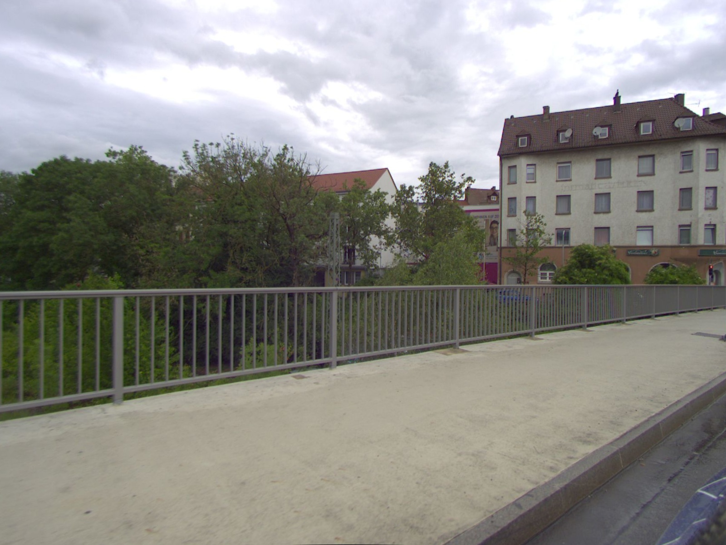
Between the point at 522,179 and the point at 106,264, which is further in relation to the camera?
the point at 522,179

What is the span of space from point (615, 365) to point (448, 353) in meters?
6.84

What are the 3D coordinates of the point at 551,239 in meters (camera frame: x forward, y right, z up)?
(36.39, 15.07, 2.52)

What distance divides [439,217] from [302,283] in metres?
13.7

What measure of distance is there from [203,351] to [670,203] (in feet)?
138

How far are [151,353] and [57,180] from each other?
25359mm

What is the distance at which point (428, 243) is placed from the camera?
34254 mm

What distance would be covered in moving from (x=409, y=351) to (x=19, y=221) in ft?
159

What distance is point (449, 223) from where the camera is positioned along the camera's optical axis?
37.9 meters

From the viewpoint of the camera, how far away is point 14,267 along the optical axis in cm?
4451

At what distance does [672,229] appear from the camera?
40832 mm

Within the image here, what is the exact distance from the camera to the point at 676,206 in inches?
1601

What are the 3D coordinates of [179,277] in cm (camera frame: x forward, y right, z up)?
(3490, -1438, -35)

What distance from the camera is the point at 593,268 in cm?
2957

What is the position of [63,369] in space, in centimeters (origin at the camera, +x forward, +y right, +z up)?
(2786, -1887, -589)

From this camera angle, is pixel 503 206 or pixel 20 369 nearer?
pixel 20 369

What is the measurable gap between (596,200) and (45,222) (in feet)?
173

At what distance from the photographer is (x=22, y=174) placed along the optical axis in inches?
2031

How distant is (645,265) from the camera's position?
137 feet

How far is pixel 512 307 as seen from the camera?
8.22 m

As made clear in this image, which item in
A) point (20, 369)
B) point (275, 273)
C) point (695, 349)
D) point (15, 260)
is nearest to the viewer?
point (695, 349)

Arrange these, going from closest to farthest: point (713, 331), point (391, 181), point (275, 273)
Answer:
point (713, 331), point (275, 273), point (391, 181)

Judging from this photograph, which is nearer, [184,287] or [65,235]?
[184,287]
